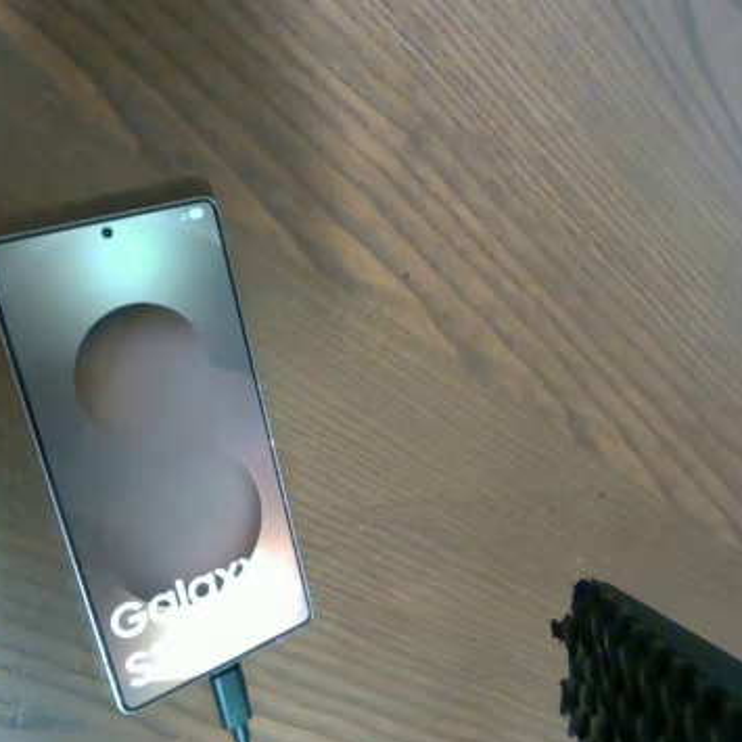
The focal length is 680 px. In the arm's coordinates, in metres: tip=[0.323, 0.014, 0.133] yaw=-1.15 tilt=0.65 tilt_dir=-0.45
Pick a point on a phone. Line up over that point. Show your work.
Phone: pixel (111, 285)
Going straight down, the gripper lands at: (60, 464)
Error right in the image ~ 0.016 m
Error up in the image ~ 0.055 m
Image right, in the arm's axes = (cos(yaw), sin(yaw)) = (cos(-1.15), sin(-1.15)) = (0.408, -0.913)
Image up, in the arm's axes = (-sin(yaw), cos(yaw)) = (0.913, 0.408)
Move = error right * image right + error up * image up = 0.016 * (0.408, -0.913) + 0.055 * (0.913, 0.408) = (0.057, 0.008) m
New position = tip + move = (0.323, 0.014) + (0.057, 0.008) = (0.380, 0.022) m
Distance to move = sqrt(0.057**2 + 0.008**2) = 0.058 m
Lined up already (within 0.02 m)? 0.058 >= 0.02, so no
